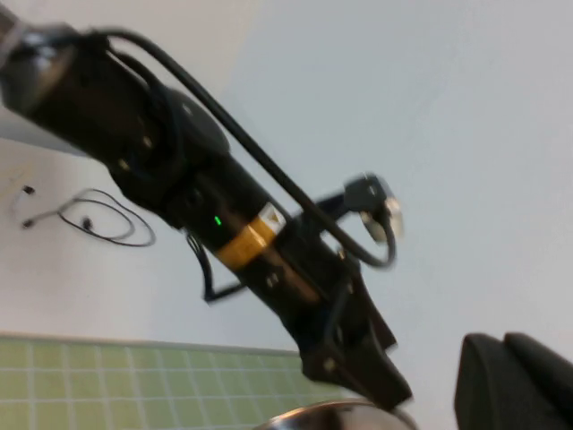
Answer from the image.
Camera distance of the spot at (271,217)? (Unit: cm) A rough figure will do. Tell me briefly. Around 33 cm.
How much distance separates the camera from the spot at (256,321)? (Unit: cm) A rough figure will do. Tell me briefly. Somewhere near 92 cm.
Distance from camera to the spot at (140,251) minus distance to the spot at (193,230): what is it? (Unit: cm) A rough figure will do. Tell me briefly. Just about 63 cm.
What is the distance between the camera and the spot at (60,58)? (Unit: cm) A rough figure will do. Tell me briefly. Maybe 27 cm.
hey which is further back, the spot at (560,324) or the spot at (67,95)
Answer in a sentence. I'd go with the spot at (560,324).
